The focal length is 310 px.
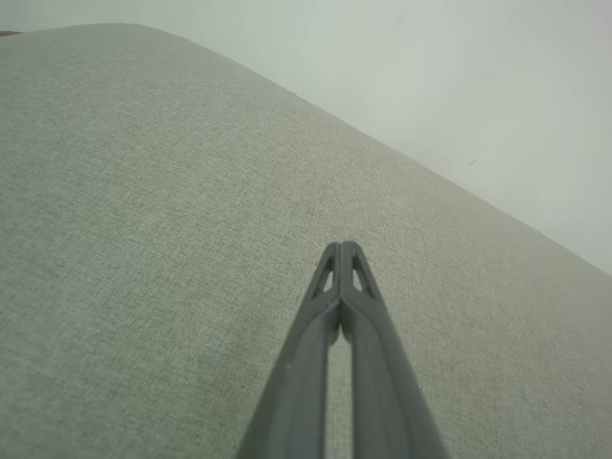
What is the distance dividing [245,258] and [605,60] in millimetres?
678

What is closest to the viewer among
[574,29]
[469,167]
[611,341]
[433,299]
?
[433,299]

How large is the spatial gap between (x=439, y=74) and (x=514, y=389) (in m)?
0.525

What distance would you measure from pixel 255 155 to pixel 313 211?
0.071 m

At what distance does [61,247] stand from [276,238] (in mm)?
112

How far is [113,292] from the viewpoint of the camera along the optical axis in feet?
0.508

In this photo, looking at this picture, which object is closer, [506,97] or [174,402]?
[174,402]

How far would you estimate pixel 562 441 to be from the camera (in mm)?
183

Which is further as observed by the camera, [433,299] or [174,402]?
[433,299]

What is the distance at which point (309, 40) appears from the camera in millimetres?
555

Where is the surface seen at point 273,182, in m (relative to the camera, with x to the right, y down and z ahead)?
(-0.024, -0.036, 0.247)

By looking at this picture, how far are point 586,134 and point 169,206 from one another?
0.719 m

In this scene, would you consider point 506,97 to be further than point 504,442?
Yes

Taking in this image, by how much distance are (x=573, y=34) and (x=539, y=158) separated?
0.214 metres

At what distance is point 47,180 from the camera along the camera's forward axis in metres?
0.184

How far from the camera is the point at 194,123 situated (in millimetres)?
267

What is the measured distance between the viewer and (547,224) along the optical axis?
2.115 feet

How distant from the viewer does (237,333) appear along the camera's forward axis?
0.161 meters

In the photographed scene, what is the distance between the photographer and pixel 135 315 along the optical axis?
15.2cm

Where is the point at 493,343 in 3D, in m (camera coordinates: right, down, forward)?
(0.141, 0.087, 0.217)

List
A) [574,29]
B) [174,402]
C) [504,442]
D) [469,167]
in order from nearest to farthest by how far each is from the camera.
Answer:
1. [174,402]
2. [504,442]
3. [574,29]
4. [469,167]

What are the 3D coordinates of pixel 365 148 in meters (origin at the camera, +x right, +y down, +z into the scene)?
(0.072, -0.097, 0.372)

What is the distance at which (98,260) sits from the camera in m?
0.163
